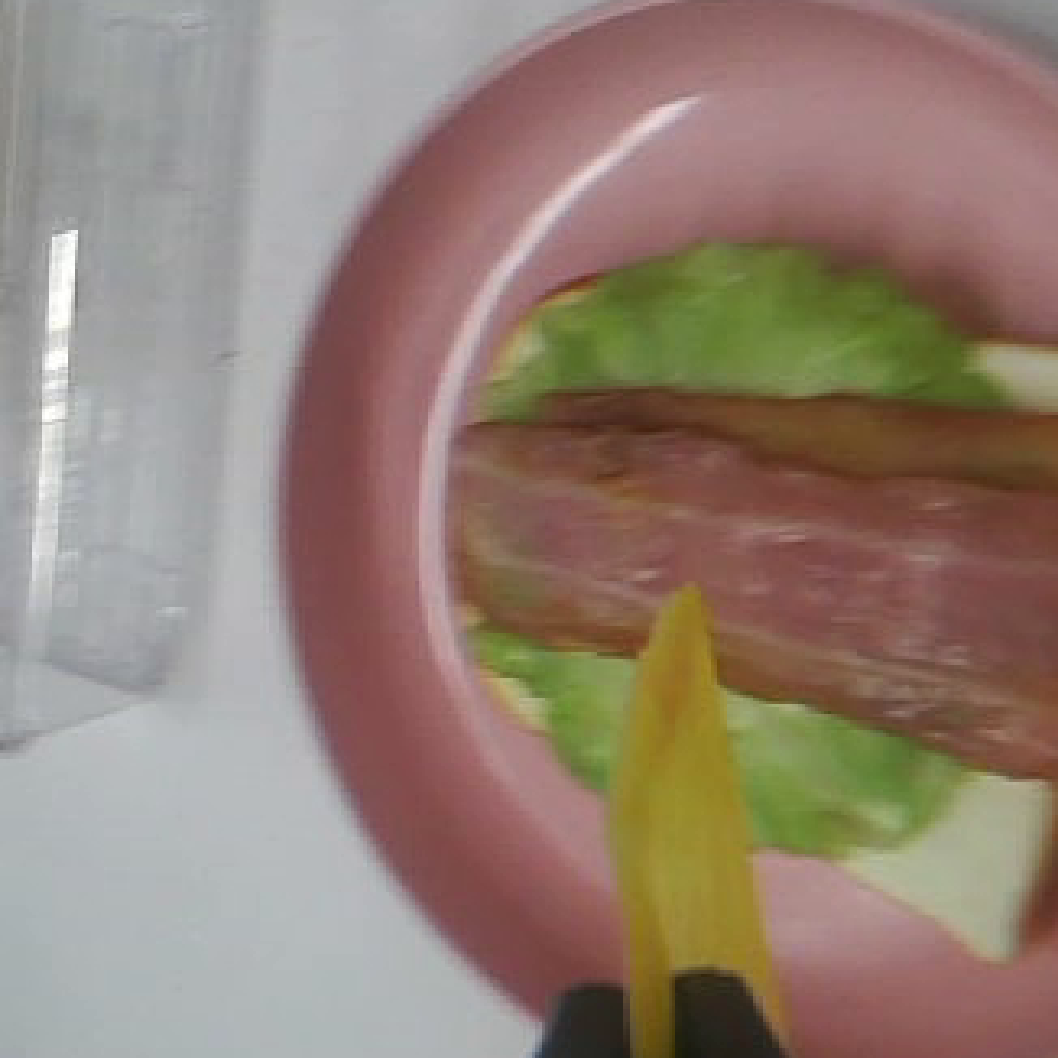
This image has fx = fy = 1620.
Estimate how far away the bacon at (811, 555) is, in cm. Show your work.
Physical size ~ 4.0 cm
Endpoints: (789, 698), (825, 470)
Size in the image = sqrt((825 - 789)**2 + (698 - 470)**2) = 231 px
Depth = focal length * physical size / size in the image = 1620 * 4.0 / 231 = 28.1 cm
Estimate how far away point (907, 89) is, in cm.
29.1
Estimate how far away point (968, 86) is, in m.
0.281
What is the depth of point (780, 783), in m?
0.293
